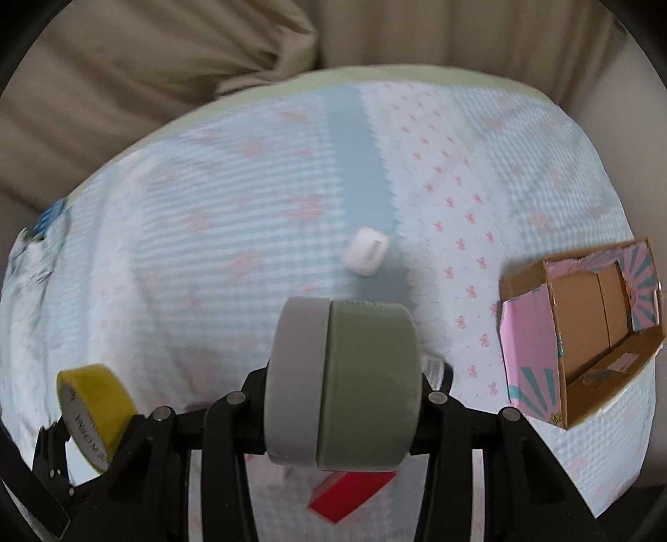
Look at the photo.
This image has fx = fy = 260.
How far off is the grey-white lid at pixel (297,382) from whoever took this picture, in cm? Depth: 6.9 centimetres.
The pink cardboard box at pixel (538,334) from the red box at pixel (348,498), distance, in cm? About 25.7 centimetres, straight-line.
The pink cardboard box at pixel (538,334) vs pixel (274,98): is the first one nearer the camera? Yes.
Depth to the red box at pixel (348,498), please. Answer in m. Roughly 0.201 metres from the viewpoint.
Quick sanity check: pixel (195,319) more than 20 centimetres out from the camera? Yes.
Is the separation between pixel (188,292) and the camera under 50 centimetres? Yes.
